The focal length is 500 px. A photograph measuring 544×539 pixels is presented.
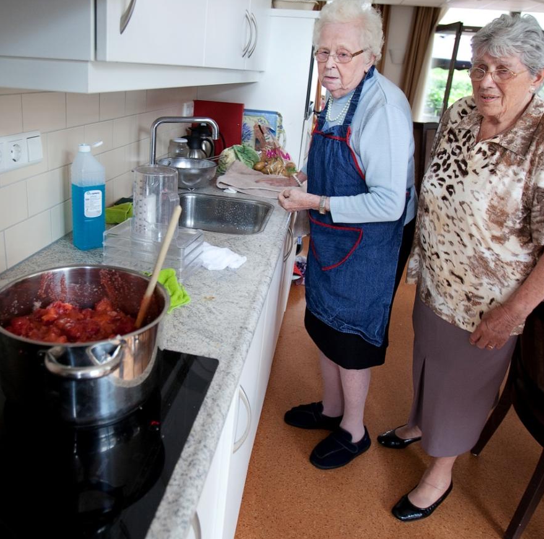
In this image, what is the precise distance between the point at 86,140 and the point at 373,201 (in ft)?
2.77

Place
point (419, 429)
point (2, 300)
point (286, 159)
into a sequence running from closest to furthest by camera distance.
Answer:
point (2, 300), point (419, 429), point (286, 159)

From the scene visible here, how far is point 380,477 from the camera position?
1853 mm

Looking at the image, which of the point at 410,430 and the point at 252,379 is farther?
the point at 410,430

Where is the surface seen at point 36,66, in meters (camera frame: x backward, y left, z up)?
(-0.84, 0.40, 0.34)

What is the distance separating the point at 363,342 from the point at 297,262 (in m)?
1.82

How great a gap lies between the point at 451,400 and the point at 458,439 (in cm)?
14

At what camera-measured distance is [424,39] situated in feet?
23.0

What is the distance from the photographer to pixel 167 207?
57.5 inches

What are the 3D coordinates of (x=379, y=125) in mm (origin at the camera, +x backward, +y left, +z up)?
(-1357, -293, 394)

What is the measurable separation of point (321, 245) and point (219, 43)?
68 centimetres

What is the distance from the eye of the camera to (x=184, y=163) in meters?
2.03

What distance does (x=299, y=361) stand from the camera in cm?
252

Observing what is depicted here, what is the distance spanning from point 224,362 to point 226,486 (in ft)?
1.04

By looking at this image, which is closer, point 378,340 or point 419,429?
point 378,340

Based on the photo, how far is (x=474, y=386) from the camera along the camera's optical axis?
59.0 inches

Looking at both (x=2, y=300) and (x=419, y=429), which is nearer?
(x=2, y=300)

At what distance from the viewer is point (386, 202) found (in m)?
1.38

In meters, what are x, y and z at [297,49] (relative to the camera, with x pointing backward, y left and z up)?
(-2.45, -0.13, 1.09)

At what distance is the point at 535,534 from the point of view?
167cm

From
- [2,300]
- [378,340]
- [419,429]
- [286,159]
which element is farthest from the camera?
[286,159]

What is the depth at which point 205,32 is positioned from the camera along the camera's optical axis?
130 cm

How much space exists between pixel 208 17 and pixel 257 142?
127 cm
